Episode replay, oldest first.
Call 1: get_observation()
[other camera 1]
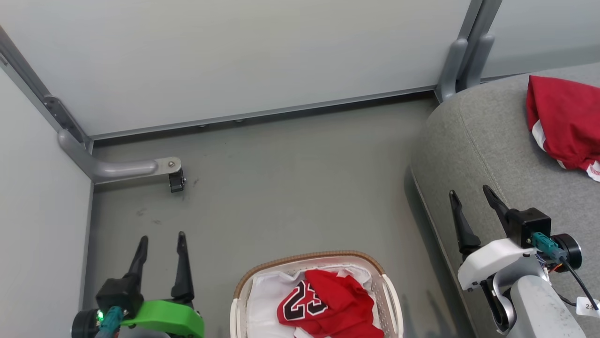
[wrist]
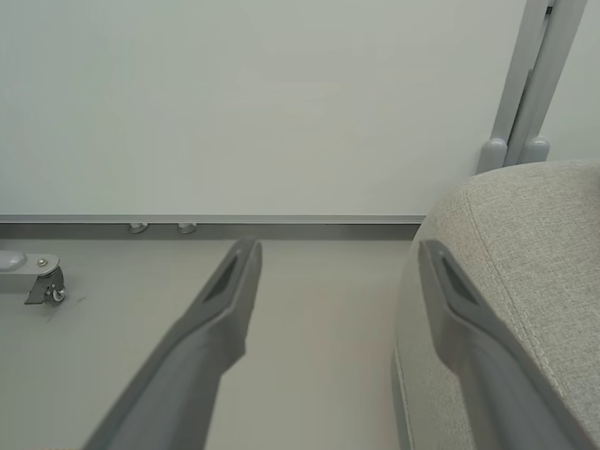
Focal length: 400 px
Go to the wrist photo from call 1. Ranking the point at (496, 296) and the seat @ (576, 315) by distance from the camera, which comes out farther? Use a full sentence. Checking the point at (496, 296) against the seat @ (576, 315), the farther from the camera turns out to be the point at (496, 296).
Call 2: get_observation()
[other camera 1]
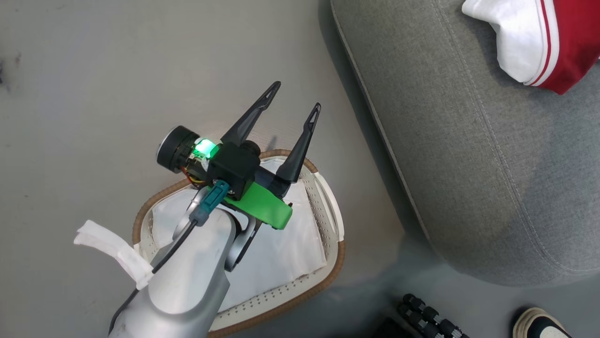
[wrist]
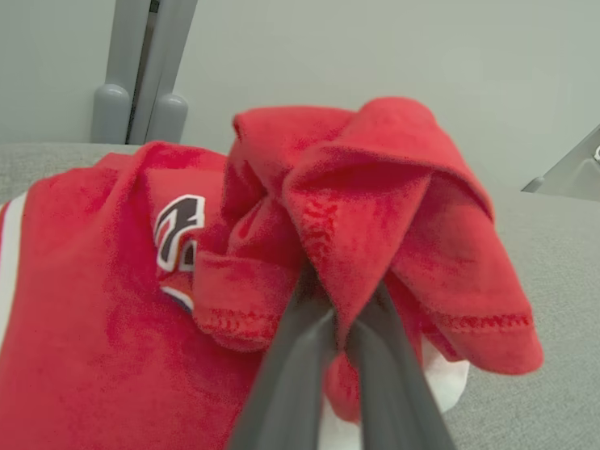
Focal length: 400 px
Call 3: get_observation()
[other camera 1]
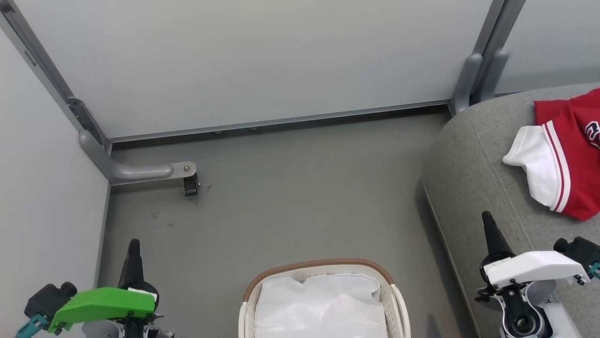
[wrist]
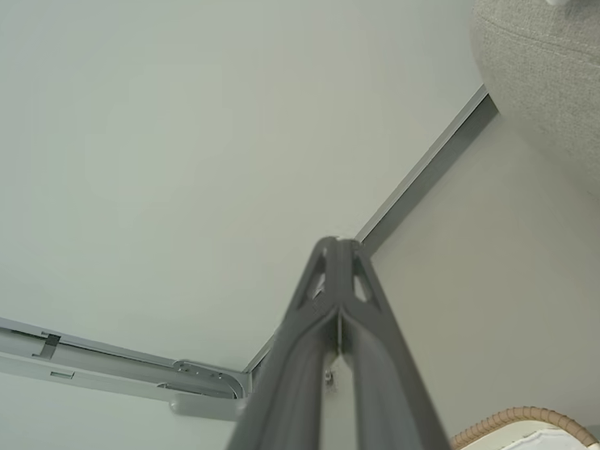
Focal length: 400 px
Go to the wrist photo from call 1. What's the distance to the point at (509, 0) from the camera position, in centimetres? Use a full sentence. Measured from the camera, the point at (509, 0) is 48.2 cm away.
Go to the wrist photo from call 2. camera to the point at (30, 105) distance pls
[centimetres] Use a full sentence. The point at (30, 105) is at a depth of 48.0 cm.
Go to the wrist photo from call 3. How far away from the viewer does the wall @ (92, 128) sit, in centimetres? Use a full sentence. The wall @ (92, 128) is at a depth of 57.6 cm.
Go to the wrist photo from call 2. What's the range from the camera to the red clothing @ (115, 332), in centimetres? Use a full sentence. The z-distance from the camera to the red clothing @ (115, 332) is 12.0 cm.
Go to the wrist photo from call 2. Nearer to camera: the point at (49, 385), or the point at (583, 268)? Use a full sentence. Out of the point at (49, 385) and the point at (583, 268), closest to the camera is the point at (49, 385).
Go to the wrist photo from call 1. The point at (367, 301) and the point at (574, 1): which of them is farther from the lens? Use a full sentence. Between the point at (367, 301) and the point at (574, 1), the object deeper in the scene is the point at (367, 301).
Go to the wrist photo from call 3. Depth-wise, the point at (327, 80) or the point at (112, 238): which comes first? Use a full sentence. Measured from the camera, the closer of the point at (327, 80) and the point at (112, 238) is the point at (327, 80).
